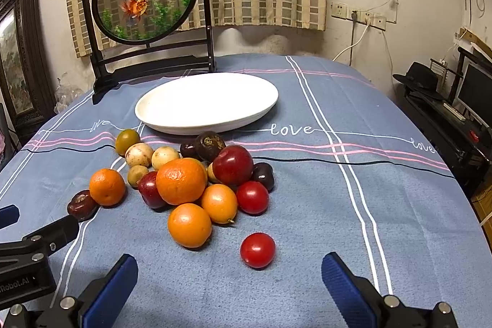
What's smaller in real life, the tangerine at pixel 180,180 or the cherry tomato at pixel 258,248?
the cherry tomato
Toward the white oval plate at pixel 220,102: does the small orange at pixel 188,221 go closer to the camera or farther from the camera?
farther
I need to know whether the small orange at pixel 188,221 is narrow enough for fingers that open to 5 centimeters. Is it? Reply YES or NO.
YES
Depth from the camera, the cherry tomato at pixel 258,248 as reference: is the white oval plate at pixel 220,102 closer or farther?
farther
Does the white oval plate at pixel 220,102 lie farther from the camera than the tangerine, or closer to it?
farther
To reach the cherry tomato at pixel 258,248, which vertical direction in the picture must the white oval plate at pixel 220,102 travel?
down
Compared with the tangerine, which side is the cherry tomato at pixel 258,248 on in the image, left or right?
right
